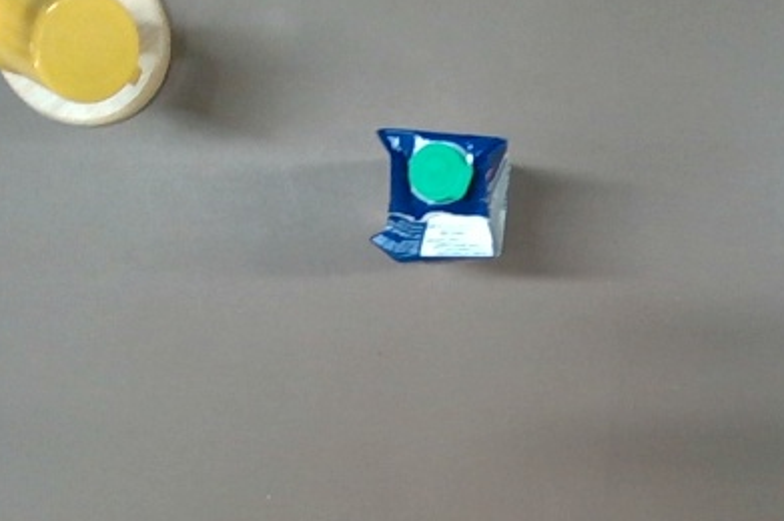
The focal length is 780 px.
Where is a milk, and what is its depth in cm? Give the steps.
Position in the image: (440, 195)
Opposite edges: (438, 257), (445, 133)
Apparent span = sqrt((445 - 438)**2 + (257 - 133)**2) = 124 px
Physical span ~ 6.7 cm
Depth = focal length * physical span / apparent span = 780 * 6.7 / 124 = 42.1 cm
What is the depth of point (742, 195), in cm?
60.7
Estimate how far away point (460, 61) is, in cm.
59.1
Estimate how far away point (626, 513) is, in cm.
65.3
